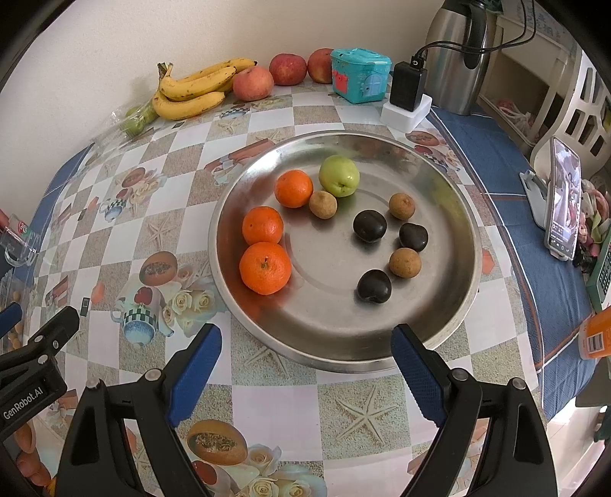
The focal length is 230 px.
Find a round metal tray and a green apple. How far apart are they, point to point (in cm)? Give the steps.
Round metal tray: pixel (438, 328), depth ~ 13.8 cm
Green apple: pixel (339, 176), depth ~ 19.4 cm
Offset in the image plane ~ 13.6 cm
Depth offset = 19.4 - 13.8 = 5.6 cm
Straight-line distance = sqrt(offset in the image plane**2 + depth offset**2) = sqrt(13.6**2 + 5.6**2) = 14.7 cm
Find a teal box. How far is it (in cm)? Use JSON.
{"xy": [361, 75], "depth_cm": 25.5}
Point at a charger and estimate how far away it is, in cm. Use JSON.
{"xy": [408, 97], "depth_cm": 23.1}
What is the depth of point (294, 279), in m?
0.192
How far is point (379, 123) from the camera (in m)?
0.282
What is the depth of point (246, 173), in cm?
20.9
